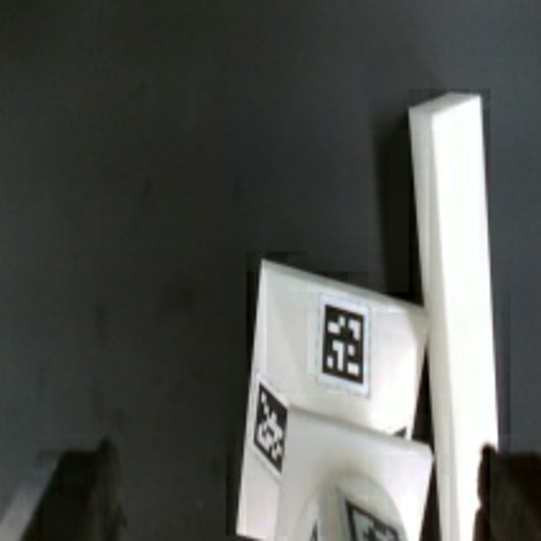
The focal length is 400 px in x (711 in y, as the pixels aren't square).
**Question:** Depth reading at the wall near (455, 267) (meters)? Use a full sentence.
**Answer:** The picture puts the wall near (455, 267) at a depth of 0.173 m.

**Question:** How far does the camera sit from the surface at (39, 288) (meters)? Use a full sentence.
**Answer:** From the viewpoint of this photo, the surface at (39, 288) is 0.211 m away.

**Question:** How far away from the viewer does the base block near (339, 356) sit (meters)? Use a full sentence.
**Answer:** The base block near (339, 356) lies at roughly 0.193 m from the camera.

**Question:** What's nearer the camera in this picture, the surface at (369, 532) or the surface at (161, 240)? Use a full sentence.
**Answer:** Of the surface at (369, 532) and the surface at (161, 240), nearest the camera position is the surface at (369, 532).

